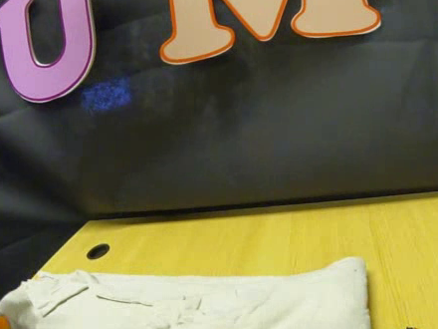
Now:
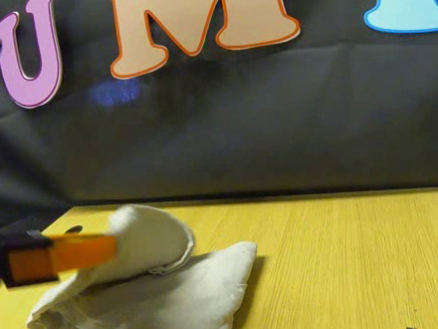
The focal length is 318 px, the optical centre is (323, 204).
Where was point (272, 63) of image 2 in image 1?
[348, 56]
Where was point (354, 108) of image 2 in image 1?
[434, 107]
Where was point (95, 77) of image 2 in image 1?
[134, 62]
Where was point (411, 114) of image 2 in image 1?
out of view
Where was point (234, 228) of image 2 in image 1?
[311, 237]
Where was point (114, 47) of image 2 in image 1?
[166, 26]
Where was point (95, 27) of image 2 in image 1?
[139, 3]
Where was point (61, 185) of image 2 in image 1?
[76, 196]
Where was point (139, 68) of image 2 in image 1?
[197, 52]
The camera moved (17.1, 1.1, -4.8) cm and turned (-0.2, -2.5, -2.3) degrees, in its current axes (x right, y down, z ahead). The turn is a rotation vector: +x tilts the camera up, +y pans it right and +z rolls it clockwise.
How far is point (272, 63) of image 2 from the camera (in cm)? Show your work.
In image 1: (348, 56)
Lens distortion: too large to triangulate
Depth by eye ≈ 51.5 cm
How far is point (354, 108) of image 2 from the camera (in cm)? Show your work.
In image 1: (434, 107)
Lens distortion: too large to triangulate
Depth by eye ≈ 55.9 cm
